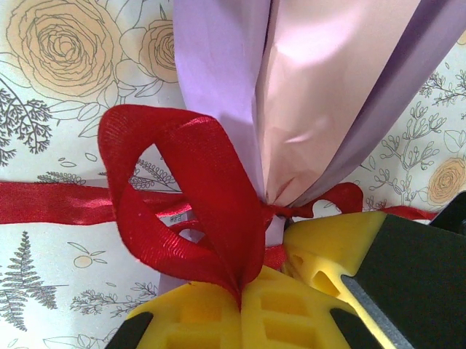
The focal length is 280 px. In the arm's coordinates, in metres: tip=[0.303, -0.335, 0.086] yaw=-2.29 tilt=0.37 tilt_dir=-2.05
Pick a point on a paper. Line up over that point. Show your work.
Paper: at (329, 50)
Spot straight below the gripper: (195, 195)
Error right in the image ≈ 0.029 m
Error up in the image ≈ 0.070 m
Image right, in the arm's axes = (cos(yaw), sin(yaw)) = (cos(-2.29), sin(-2.29)) = (-0.659, -0.752)
Image up, in the arm's axes = (-sin(yaw), cos(yaw)) = (0.752, -0.659)
Move = error right × image right + error up × image up = 0.029 × (-0.659, -0.752) + 0.070 × (0.752, -0.659) = (0.034, -0.068) m
Goal = tip + move = (0.303, -0.335) + (0.034, -0.068) = (0.337, -0.403) m
Distance to move = √(0.034² + (-0.068)²) = 0.076 m
Lined up to begin with (within 0.02 m)? 0.076 ≥ 0.02, so no
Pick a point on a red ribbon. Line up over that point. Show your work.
Red ribbon: at (191, 141)
Spot straight below the gripper: (195, 195)
Error right in the image ≈ -0.013 m
Error up in the image ≈ 0.048 m
Image right, in the arm's axes = (cos(yaw), sin(yaw)) = (cos(-2.29), sin(-2.29)) = (-0.659, -0.752)
Image up, in the arm's axes = (-sin(yaw), cos(yaw)) = (0.752, -0.659)
Move = error right × image right + error up × image up = -0.013 × (-0.659, -0.752) + 0.048 × (0.752, -0.659) = (0.045, -0.022) m
Goal = tip + move = (0.303, -0.335) + (0.045, -0.022) = (0.348, -0.357) m
Distance to move = √(0.045² + (-0.022)²) = 0.050 m
Lined up to begin with (within 0.02 m)? 0.050 ≥ 0.02, so no
